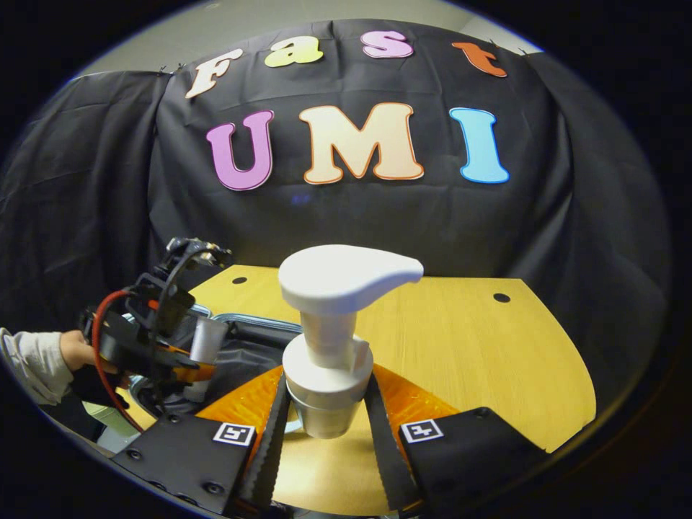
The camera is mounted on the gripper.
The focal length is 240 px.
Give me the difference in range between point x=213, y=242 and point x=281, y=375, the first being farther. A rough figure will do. 720 mm
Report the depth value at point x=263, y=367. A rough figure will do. 356 mm
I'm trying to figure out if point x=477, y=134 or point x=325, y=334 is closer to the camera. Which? Point x=325, y=334
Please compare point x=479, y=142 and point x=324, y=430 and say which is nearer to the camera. Point x=324, y=430
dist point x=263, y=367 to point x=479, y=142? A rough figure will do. 914 mm
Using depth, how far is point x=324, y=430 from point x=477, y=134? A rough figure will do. 877 mm
